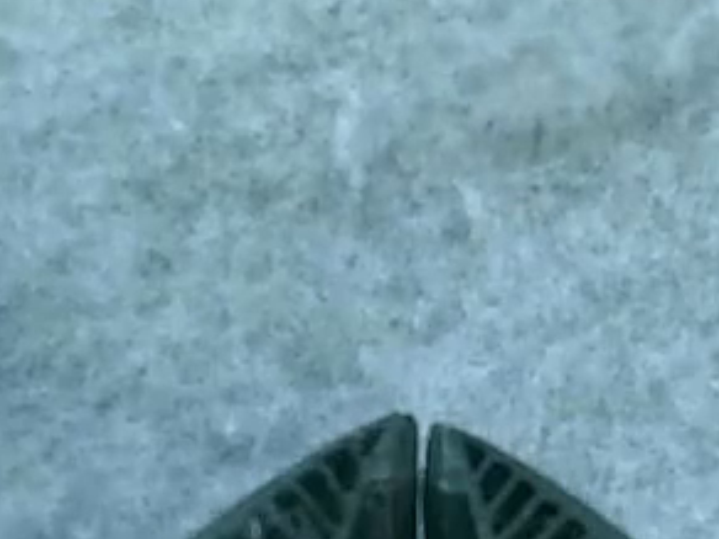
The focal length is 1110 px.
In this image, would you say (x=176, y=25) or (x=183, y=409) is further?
(x=176, y=25)

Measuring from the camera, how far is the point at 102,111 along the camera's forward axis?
173 millimetres

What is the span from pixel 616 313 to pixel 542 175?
2.3 centimetres

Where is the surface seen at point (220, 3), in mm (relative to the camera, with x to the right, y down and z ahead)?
(-22, -42, 177)

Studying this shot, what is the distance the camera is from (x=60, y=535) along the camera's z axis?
15.1 centimetres

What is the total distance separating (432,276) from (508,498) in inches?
1.84

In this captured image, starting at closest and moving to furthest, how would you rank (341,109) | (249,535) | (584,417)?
(249,535), (584,417), (341,109)

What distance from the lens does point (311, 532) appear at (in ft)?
0.371

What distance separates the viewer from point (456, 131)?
16.2cm

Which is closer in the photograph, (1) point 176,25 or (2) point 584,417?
(2) point 584,417

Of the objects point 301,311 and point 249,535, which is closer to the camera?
point 249,535

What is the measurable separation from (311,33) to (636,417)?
0.251 ft

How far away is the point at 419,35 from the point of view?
16.8 centimetres

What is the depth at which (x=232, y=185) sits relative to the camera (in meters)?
0.165

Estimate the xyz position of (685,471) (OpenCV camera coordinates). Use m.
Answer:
(0.042, 0.026, 0.139)

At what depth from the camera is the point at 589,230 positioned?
0.502ft

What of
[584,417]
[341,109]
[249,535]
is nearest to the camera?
[249,535]

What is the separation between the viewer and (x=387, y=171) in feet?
0.529

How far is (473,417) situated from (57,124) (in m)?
0.078

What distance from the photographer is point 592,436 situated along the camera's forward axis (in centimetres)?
14.3

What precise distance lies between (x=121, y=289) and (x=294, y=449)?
3.5cm

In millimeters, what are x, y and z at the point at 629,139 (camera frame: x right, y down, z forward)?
(39, -19, 157)

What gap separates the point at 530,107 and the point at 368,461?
0.064 metres
